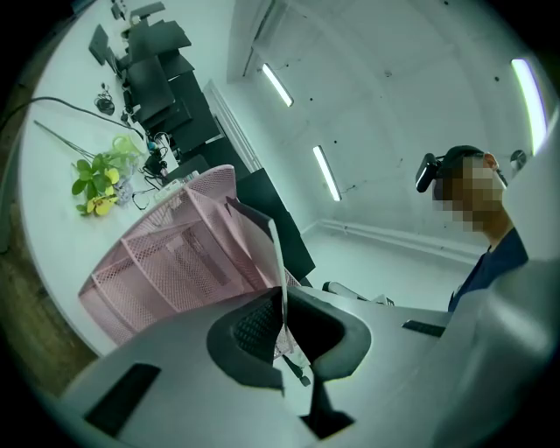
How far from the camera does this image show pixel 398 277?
4.994 ft

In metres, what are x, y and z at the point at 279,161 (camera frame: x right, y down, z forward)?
(-0.015, -1.614, 3.275)

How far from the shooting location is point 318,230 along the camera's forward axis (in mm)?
3745

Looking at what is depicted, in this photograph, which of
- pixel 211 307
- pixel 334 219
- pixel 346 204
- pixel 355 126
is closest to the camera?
pixel 211 307

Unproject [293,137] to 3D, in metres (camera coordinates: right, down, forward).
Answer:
(0.336, -2.133, 2.964)

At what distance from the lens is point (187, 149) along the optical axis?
724 millimetres

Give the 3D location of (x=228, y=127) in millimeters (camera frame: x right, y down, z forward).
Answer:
(-1231, -2300, 2650)

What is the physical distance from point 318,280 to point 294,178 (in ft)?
9.240

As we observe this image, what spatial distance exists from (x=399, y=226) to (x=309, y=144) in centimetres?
260.4

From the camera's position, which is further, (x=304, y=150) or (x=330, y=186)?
(x=304, y=150)

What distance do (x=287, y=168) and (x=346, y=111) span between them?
2.140 meters

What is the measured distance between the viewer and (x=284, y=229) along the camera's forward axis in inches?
21.15

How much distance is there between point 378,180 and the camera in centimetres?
199.1

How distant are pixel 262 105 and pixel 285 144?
1.261m

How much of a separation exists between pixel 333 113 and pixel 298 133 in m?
1.048

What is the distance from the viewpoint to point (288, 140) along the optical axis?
10.145ft

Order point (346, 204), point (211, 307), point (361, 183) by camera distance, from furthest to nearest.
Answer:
point (346, 204) > point (361, 183) > point (211, 307)

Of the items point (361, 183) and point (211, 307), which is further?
point (361, 183)

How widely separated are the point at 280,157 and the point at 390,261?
3.456 meters

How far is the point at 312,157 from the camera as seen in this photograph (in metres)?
2.977

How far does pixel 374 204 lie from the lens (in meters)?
2.330

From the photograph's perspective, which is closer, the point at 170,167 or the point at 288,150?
the point at 170,167

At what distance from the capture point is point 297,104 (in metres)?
2.289
